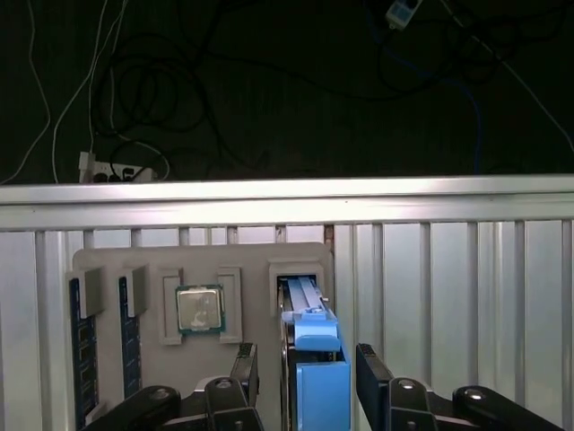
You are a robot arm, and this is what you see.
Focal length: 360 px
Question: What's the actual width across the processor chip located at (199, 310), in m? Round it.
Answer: 0.03

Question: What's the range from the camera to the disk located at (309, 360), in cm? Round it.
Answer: 14

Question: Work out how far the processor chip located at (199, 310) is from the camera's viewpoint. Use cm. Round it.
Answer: 27

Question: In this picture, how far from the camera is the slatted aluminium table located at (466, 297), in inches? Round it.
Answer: 12

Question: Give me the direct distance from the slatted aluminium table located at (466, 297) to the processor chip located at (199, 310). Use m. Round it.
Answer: 0.22

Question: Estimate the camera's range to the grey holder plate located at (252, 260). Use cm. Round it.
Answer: 28

